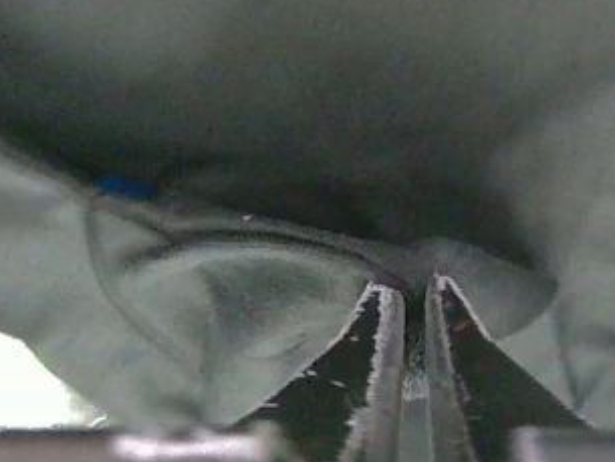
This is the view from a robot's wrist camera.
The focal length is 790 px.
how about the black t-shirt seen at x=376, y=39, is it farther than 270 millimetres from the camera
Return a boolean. false
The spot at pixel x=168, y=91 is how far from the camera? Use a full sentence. Relative to the camera, the spot at pixel x=168, y=91 sits at a depth of 226 millimetres.
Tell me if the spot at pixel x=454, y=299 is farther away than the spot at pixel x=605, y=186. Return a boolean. false
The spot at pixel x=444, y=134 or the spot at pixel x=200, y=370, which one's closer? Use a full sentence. Between the spot at pixel x=200, y=370 and the spot at pixel x=444, y=134, the one closer to the camera is the spot at pixel x=444, y=134.
